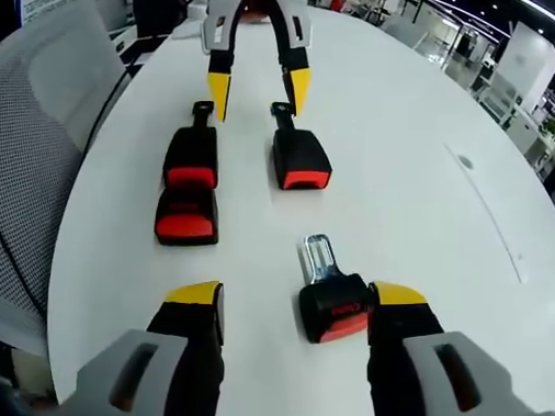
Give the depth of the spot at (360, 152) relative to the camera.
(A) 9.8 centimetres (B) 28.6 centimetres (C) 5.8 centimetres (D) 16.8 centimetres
B
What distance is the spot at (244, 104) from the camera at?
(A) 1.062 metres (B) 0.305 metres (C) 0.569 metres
B
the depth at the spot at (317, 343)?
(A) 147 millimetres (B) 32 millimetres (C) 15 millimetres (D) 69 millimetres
A
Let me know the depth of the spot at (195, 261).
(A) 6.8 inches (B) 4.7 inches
A
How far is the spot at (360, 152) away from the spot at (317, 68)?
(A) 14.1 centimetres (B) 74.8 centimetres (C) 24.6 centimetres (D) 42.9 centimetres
C
